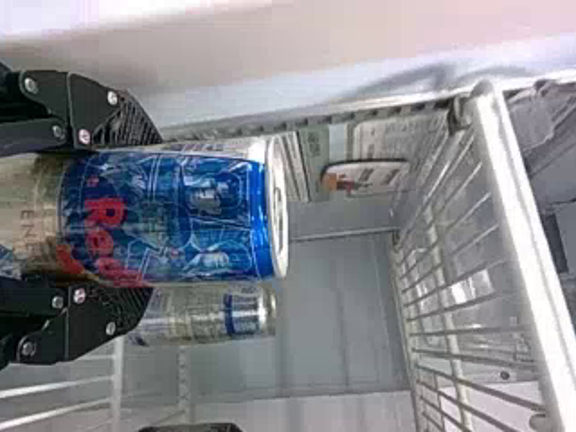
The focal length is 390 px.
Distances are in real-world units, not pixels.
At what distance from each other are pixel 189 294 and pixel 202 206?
250 millimetres

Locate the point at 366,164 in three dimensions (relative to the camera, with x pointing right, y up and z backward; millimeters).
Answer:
(60, 39, -301)

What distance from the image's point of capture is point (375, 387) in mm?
473

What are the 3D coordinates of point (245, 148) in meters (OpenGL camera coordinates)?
(-0.015, 0.023, -0.136)

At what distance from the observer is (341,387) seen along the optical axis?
47.9 cm

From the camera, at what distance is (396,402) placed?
451 millimetres

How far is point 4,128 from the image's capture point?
0.101 meters

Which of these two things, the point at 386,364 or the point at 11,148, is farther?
the point at 386,364

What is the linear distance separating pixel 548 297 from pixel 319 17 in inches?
5.92

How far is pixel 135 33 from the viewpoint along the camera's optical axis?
170 mm

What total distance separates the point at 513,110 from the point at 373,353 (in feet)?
1.182

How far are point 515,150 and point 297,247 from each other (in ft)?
1.216

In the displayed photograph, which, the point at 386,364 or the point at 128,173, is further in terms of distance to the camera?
the point at 386,364

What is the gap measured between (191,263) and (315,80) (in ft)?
0.419

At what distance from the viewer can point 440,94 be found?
0.226 meters

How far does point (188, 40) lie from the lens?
6.92 inches

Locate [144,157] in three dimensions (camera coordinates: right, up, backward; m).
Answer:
(-0.049, 0.020, -0.134)

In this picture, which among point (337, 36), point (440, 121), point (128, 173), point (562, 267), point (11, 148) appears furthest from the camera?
point (562, 267)

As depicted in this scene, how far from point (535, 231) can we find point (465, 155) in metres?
0.091

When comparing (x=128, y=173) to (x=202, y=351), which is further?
(x=202, y=351)

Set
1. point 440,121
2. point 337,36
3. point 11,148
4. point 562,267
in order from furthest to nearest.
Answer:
point 562,267 → point 440,121 → point 337,36 → point 11,148

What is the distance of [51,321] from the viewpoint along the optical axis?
114mm

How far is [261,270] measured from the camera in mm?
130
